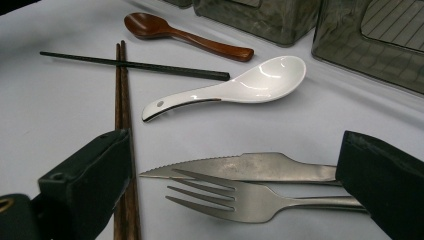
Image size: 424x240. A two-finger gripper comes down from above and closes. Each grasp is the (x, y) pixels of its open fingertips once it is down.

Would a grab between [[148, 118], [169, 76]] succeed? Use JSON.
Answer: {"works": false, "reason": "slips"}

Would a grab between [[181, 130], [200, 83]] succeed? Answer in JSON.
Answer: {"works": true}

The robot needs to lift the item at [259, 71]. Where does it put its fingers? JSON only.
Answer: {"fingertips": [[219, 80], [221, 118]]}

